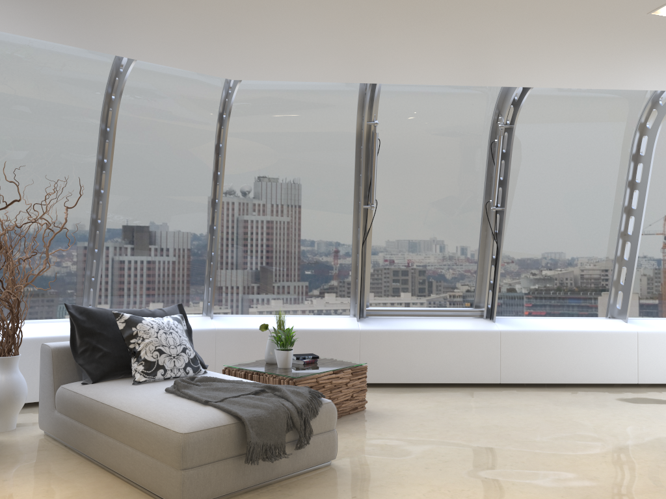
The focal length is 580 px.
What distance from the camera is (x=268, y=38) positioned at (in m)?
4.07

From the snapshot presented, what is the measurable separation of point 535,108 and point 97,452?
521 cm

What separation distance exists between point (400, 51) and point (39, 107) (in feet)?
10.7

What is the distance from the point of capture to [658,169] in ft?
21.2

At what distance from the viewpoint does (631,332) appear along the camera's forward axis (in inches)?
251

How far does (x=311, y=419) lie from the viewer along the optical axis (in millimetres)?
3555

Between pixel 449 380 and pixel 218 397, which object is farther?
pixel 449 380

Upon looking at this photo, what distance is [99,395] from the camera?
3796 mm

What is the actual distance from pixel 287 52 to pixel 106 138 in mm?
2197

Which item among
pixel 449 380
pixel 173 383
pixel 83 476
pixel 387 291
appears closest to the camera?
pixel 83 476

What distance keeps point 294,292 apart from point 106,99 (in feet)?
9.29

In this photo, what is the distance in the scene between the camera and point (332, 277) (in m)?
6.63

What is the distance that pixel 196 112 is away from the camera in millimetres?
5926

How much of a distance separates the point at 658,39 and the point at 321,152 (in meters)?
3.31

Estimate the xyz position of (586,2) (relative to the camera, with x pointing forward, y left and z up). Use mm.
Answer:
(3490, -1533, 1494)

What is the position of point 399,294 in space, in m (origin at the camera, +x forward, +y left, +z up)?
(6.71, -0.77, -0.53)

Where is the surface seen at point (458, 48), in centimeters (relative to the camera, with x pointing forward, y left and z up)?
(422, -92, 147)

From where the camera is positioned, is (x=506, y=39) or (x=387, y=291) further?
(x=387, y=291)

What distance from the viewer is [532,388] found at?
248 inches

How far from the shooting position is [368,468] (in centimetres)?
368

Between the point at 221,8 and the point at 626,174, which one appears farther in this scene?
the point at 626,174

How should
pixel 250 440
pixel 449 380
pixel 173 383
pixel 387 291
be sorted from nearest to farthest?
pixel 250 440 < pixel 173 383 < pixel 449 380 < pixel 387 291

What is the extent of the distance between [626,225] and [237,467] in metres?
5.37
